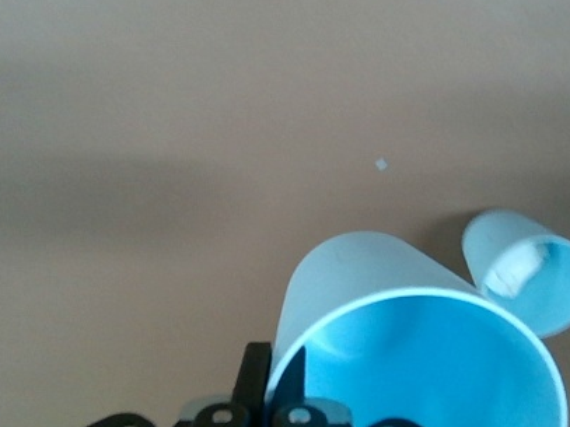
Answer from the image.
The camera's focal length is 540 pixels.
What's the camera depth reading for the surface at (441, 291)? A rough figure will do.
Looking through the camera, the surface at (441, 291) is about 130 millimeters away.
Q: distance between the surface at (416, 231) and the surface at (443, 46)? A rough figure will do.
The vector from the surface at (416, 231) to the surface at (443, 46) has a length of 146 millimeters.
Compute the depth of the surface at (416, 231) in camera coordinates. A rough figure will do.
Relative to the camera, the surface at (416, 231) sits at a depth of 437 millimeters.
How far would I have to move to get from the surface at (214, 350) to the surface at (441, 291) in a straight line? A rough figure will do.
The Euclidean distance from the surface at (214, 350) to the surface at (441, 291) measures 378 millimeters.
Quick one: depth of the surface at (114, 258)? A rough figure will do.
From the viewpoint of this photo, the surface at (114, 258) is 451 millimeters away.
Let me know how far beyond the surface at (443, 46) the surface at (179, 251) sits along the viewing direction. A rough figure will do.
With the surface at (443, 46) set to zero depth, the surface at (179, 251) sits at 62 millimeters.
